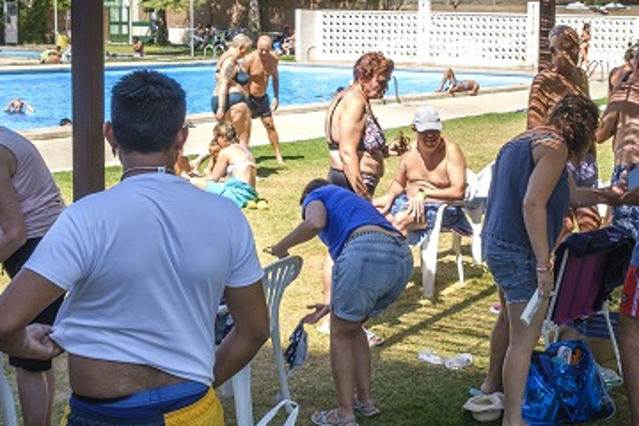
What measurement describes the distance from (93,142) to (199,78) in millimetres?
27835

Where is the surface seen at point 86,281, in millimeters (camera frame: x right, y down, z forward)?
(-533, 155, 2663)

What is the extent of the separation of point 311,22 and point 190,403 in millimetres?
36123

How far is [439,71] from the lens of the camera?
109ft

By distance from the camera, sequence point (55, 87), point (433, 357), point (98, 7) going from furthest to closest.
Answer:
point (55, 87), point (433, 357), point (98, 7)

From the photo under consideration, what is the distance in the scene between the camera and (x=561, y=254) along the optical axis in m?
5.19

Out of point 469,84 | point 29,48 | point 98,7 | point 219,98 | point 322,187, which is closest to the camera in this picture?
point 98,7

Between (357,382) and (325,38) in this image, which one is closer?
(357,382)

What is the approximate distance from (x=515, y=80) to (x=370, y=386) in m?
25.4

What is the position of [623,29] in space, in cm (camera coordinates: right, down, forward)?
(916, -552, 3359)

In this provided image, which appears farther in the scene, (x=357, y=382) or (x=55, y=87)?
(x=55, y=87)

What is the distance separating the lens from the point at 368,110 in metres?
6.82

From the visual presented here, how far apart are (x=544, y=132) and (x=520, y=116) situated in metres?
15.1

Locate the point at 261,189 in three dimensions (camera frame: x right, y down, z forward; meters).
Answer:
(-0.58, -0.25, 11.74)

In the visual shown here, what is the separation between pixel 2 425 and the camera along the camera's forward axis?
536cm

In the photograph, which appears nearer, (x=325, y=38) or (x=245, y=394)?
(x=245, y=394)

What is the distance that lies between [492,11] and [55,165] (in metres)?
28.6

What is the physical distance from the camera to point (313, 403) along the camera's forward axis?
567 cm

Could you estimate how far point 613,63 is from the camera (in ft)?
108

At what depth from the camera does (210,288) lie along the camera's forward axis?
279cm

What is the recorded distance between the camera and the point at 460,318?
7189 mm

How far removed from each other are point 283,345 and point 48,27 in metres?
47.7

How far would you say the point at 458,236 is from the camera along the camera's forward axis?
8190mm
